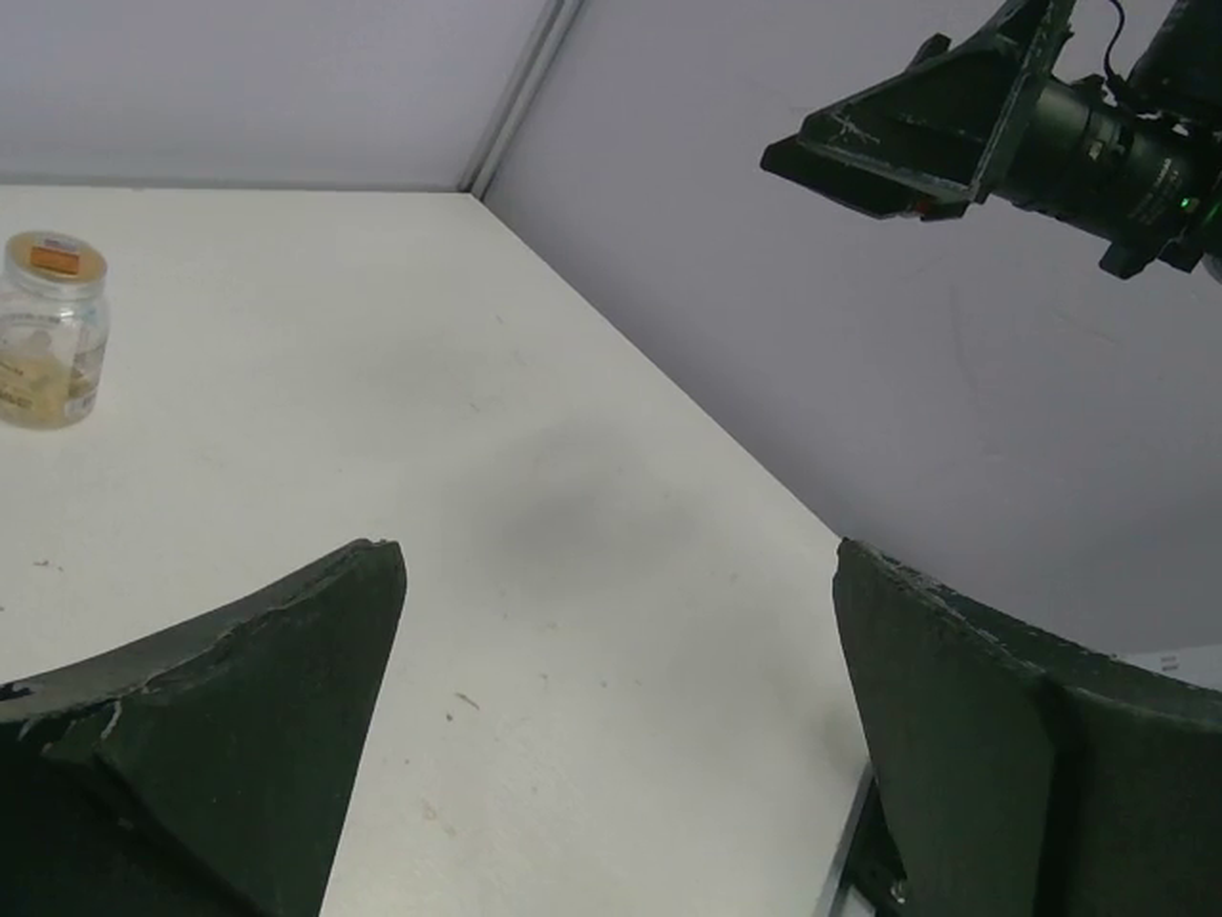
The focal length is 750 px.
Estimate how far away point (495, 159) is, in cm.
92.1
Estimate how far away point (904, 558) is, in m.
0.82
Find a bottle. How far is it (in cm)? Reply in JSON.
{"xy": [52, 304], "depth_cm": 35.1}
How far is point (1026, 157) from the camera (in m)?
0.36
